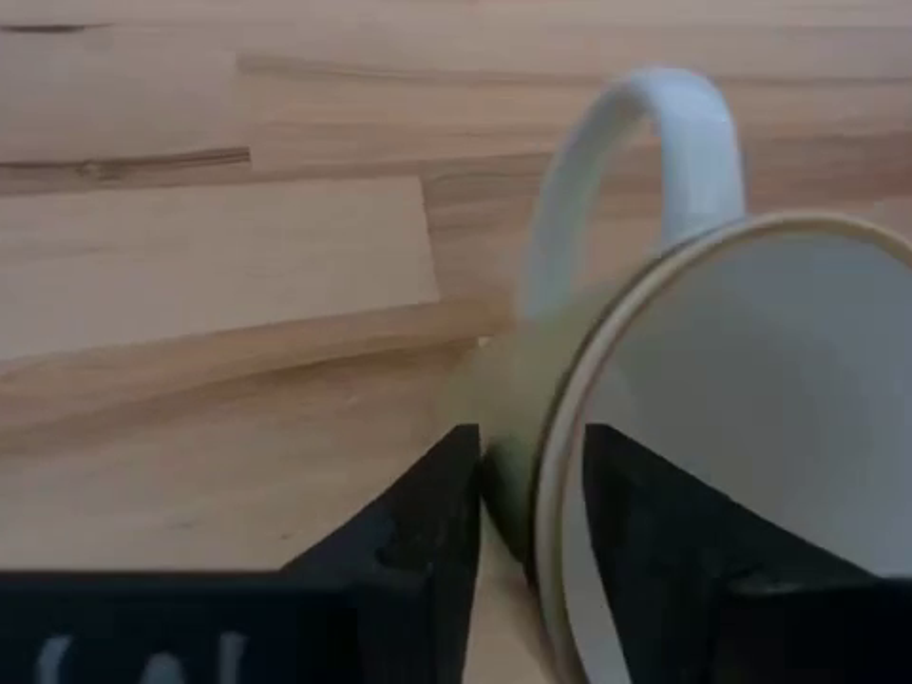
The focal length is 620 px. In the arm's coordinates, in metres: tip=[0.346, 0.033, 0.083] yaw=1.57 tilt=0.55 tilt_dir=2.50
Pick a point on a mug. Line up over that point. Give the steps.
Mug: at (789, 358)
Spot straight below the gripper: (415, 431)
Error right in the picture: about 0.057 m
Error up in the picture: about 0.019 m
Picture right, in the arm's axes = (cos(yaw), sin(yaw)) = (cos(1.57), sin(1.57)) = (0.001, 1.000)
Picture up, in the arm's axes = (-sin(yaw), cos(yaw)) = (-1.000, 0.001)
Move = error right * picture right + error up * picture up = 0.057 * (0.001, 1.000) + 0.019 * (-1.000, 0.001) = (-0.019, 0.057) m
Goal = tip + move = (0.346, 0.033) + (-0.019, 0.057) = (0.327, 0.090) m
Length of the move = sqrt((-0.019)^2 + 0.057^2) = 0.060 m
Lined up already (within 0.02 m)? 0.060 >= 0.02, so no
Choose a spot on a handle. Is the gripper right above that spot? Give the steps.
Handle: at (595, 139)
Spot straight below the gripper: (415, 431)
Error right in the picture: about 0.024 m
Error up in the picture: about 0.070 m
Picture right, in the arm's axes = (cos(yaw), sin(yaw)) = (cos(1.57), sin(1.57)) = (0.001, 1.000)
Picture up, in the arm's axes = (-sin(yaw), cos(yaw)) = (-1.000, 0.001)
Move = error right * picture right + error up * picture up = 0.024 * (0.001, 1.000) + 0.070 * (-1.000, 0.001) = (-0.070, 0.024) m
Goal = tip + move = (0.346, 0.033) + (-0.070, 0.024) = (0.276, 0.057) m
Length of the move = sqrt((-0.070)^2 + 0.024^2) = 0.074 m
Lined up (within 0.02 m)? 0.074 >= 0.02, so no
